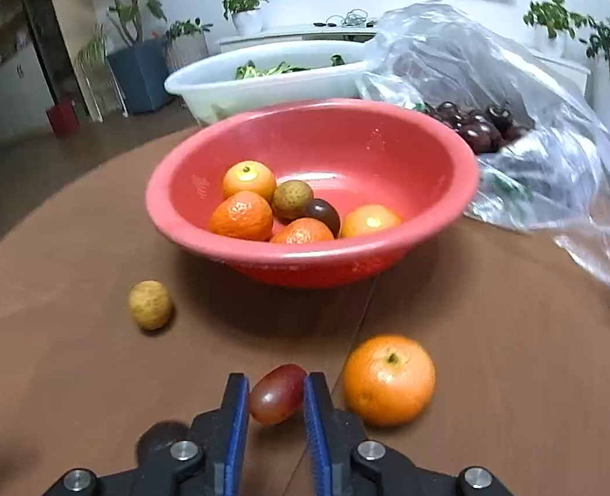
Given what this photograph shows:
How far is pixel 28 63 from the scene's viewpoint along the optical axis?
2255mm

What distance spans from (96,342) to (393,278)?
180mm

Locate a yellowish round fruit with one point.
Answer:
(151, 305)

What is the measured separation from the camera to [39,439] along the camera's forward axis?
0.13 m

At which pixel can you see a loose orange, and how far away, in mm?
(390, 380), 123 mm

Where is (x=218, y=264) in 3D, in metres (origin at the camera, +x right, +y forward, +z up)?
(-0.055, 0.222, -0.010)

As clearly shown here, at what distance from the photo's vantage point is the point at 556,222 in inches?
7.44

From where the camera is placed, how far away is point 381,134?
0.847ft

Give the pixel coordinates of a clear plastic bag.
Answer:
[540, 124]

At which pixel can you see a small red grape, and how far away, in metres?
(277, 393), 0.119 metres

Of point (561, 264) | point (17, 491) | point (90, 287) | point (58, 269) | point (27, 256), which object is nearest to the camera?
point (17, 491)

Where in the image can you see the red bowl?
[315,194]

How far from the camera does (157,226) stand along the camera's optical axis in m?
0.16

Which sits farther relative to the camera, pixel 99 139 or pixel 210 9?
pixel 99 139

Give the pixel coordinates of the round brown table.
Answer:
(535,414)

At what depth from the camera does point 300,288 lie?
0.20m

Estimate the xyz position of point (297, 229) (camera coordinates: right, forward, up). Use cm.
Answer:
(-0.4, 18.2, 1.0)

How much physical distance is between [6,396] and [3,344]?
5.2 centimetres

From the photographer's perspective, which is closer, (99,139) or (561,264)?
(561,264)

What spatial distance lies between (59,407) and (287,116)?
10.26 inches

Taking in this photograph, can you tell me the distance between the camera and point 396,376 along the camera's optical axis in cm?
12.4

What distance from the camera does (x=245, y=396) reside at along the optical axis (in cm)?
10.0

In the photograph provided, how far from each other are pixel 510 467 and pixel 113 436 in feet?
0.60
